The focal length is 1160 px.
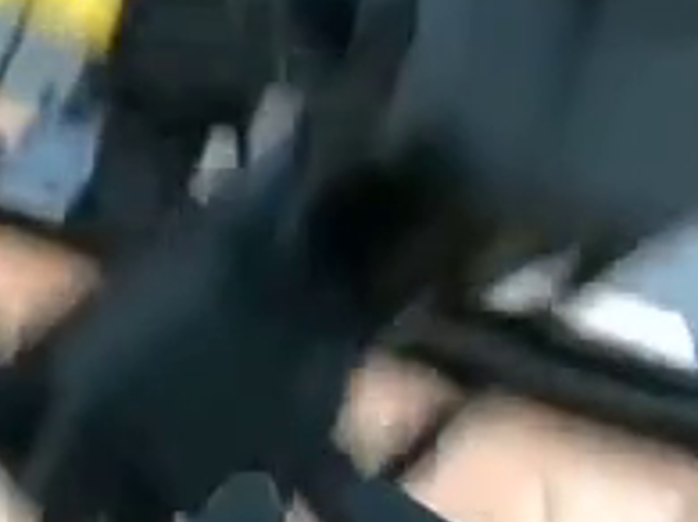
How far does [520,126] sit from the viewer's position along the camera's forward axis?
19.6 centimetres

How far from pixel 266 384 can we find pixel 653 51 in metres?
0.096

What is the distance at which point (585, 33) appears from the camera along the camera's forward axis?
8.15 inches

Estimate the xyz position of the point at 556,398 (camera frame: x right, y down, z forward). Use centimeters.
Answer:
(10.7, 7.4, 63.2)

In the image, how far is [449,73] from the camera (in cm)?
19.4

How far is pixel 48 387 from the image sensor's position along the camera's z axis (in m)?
0.224

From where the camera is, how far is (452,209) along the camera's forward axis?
209 mm

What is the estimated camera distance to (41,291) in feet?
1.845

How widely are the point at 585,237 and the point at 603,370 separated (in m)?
0.470

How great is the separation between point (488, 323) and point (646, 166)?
0.461 metres

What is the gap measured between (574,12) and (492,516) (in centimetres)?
35.7

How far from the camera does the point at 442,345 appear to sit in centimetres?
62.4

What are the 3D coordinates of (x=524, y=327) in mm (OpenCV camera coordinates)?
(96, 38, 670)

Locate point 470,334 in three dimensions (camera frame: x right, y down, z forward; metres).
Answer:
(0.063, 0.040, 0.641)

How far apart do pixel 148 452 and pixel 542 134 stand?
96mm

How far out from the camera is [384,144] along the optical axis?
204 millimetres

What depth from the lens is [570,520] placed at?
54.7 cm

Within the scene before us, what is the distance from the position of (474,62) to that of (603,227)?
0.035m
